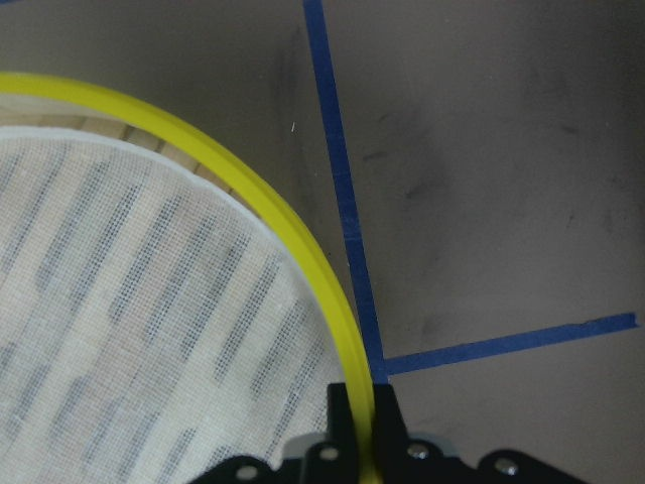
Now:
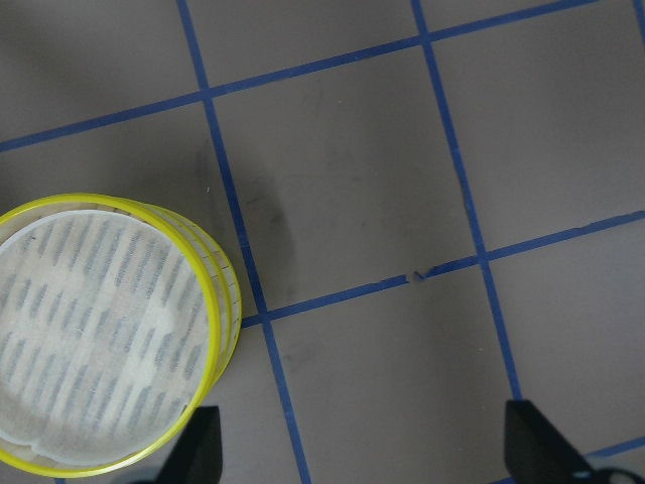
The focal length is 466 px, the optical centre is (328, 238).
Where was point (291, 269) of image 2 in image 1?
[434, 288]
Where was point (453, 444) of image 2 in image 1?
out of view
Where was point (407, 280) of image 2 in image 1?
[637, 323]
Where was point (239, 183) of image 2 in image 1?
[353, 119]
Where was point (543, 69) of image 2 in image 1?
out of view
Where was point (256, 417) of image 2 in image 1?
out of view
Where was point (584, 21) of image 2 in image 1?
out of view
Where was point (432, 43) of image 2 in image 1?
out of view
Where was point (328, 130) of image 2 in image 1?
[528, 32]
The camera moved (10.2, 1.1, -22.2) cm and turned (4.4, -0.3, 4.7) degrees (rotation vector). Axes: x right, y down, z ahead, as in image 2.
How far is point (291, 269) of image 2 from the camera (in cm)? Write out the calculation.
In image 1: (434, 288)
Lens distortion: small
With the camera's turn undone = (434, 288) rotated by (-4.4, 0.3, -4.7) degrees = (443, 316)
Disparity in x = 443 - 291 = 152 px
Pixels from centre = 443 - 328 = 115 px
Depth = (focal length × move right - pixels from centre × move ahead) / disparity = (466 × 10.2 - 115 × (-22.2)) / 152 = (4753.2 - (-2553)) / 152 = 7306.2 / 152 = 48.1 cm
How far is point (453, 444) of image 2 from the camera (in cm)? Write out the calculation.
In image 1: out of view, so can't triangulate
Depth by eye ≈ 49.2 cm
